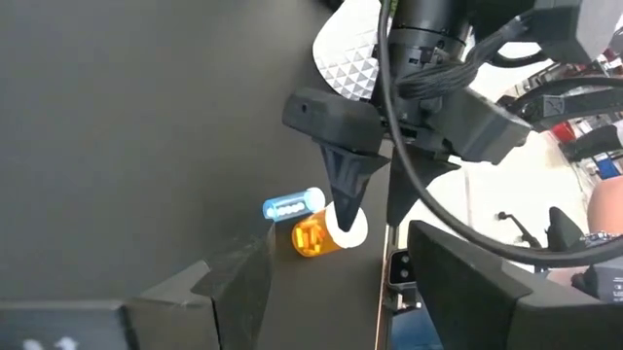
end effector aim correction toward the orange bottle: 0.7 centimeters to the left, then 9.6 centimeters down.
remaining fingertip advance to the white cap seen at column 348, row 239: 14.5 centimeters.
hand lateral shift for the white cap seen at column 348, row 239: 2.0 centimeters to the right.
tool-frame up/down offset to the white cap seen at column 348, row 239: 9.0 centimeters down.
